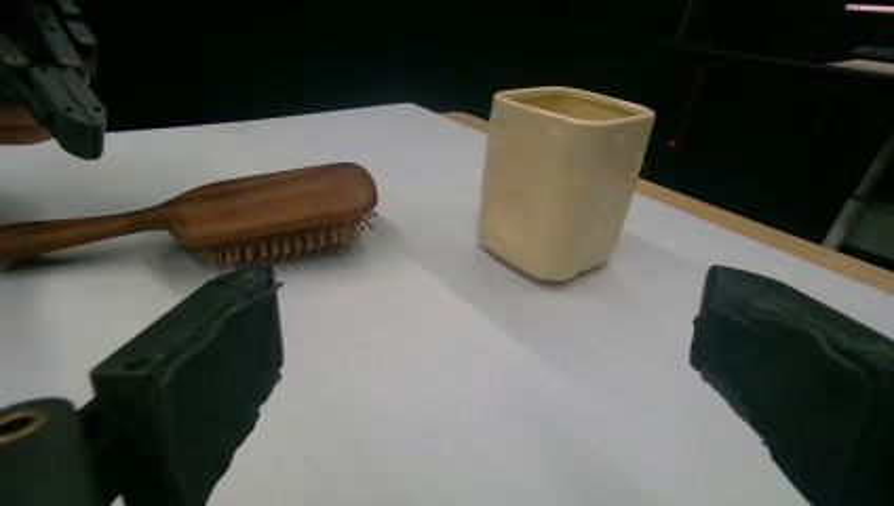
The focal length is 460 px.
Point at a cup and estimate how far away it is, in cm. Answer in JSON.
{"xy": [570, 133], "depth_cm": 24.8}
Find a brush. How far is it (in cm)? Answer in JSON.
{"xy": [270, 216], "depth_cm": 27.8}
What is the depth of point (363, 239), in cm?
34.2
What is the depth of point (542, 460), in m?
0.193
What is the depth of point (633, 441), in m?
0.204
